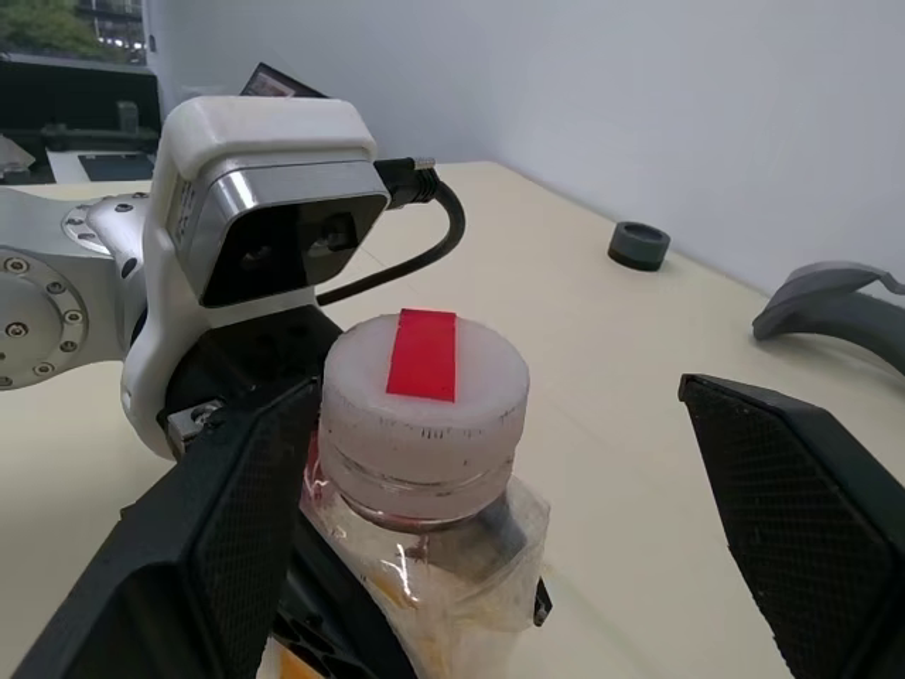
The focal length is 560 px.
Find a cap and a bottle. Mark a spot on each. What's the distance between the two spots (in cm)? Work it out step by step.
Cap: at (406, 456), depth ~ 9.9 cm
Bottle: at (413, 494), depth ~ 10.4 cm
Difference across the image ~ 0.8 cm
Depth difference = 10.4 - 9.9 = 0.5 cm
Distance = sqrt(difference across the image**2 + depth difference**2) = sqrt(0.8**2 + 0.5**2) = 0.9 cm
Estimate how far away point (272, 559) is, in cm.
7.6
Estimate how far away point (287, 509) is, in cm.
8.2
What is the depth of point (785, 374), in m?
0.495
